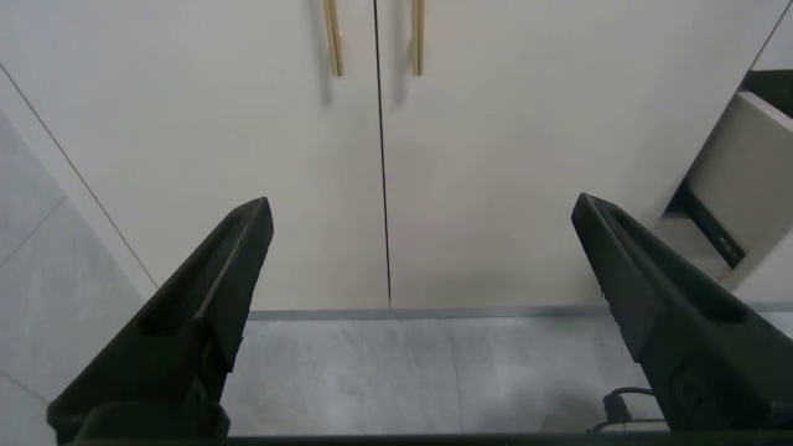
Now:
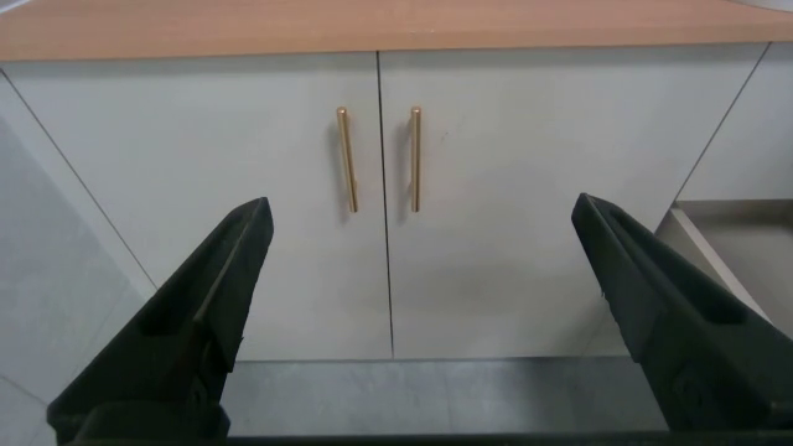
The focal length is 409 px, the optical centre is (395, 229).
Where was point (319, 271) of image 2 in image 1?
[297, 181]
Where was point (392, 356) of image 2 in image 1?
[389, 305]
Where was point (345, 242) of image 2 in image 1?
[327, 135]
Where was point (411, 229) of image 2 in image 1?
[410, 115]
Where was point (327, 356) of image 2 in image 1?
[314, 305]
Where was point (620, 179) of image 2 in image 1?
[677, 32]
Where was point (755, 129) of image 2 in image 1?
out of view
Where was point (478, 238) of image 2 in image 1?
[493, 129]
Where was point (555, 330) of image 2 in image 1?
[581, 268]
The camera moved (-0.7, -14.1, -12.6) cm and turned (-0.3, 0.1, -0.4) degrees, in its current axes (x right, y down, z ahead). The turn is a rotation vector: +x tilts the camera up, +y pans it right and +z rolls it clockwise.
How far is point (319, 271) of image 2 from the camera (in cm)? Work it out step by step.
Match in image 1: (297, 181)
Lens distortion: small
Without the rotation = (297, 181) rotated by (0.3, -0.1, 0.4) degrees = (297, 178)
Parallax in y = 178 − 271 = -93 px
Pixels from centre = 178 − 229 = -51 px
Depth = (focal length × move down − pixels from centre × move ahead) ÷ parallax = (409 × (-14.1) − (-51) × (-12.6)) ÷ (-93) = (-5766.9 − 642.6) ÷ (-93) = -6409.5 ÷ (-93) = 68.9 cm
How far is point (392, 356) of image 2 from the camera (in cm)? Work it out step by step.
Match in image 1: (389, 305)
Lens distortion: small
Without the rotation = (389, 305) rotated by (0.3, -0.1, 0.4) degrees = (388, 303)
Parallax in y = 303 − 356 = -53 px
Pixels from centre = 303 − 229 = 74 px
Depth = (focal length × move down − pixels from centre × move ahead) ÷ parallax = (409 × (-14.1) − 74 × (-12.6)) ÷ (-53) = (-5766.9 − (-932.4)) ÷ (-53) = -4834.5 ÷ (-53) = 91.2 cm
